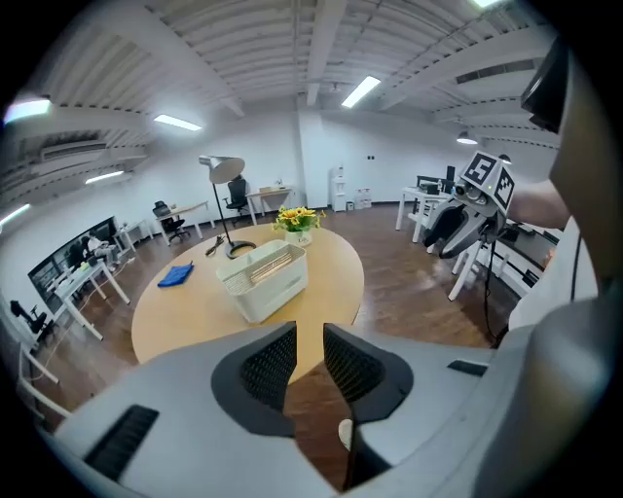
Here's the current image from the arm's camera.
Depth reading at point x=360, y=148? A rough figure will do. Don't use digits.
Three hundred seventy-two centimetres
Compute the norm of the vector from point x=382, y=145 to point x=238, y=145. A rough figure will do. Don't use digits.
Four hundred twenty centimetres
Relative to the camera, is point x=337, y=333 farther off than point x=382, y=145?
No
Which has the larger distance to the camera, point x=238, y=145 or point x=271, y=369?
Point x=238, y=145
